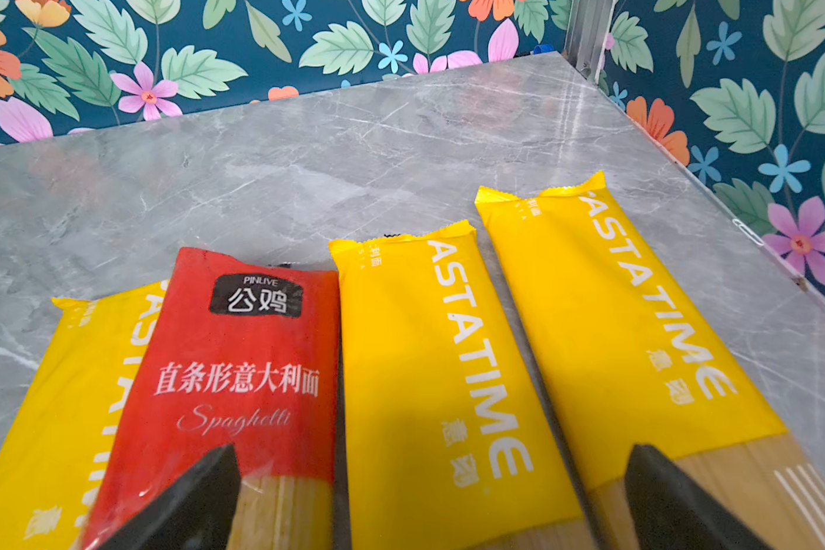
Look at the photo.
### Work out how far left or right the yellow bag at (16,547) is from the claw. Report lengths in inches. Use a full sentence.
With respect to the gripper tips, the lateral displacement of the yellow bag at (16,547) is 5.5 inches to the left.

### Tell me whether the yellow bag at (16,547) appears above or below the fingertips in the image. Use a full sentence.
The yellow bag at (16,547) appears below the fingertips in the image.

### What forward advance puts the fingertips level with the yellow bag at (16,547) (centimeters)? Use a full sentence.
In the gripper's forward direction, the gap from the tips to the yellow bag at (16,547) measures 1.6 centimeters.

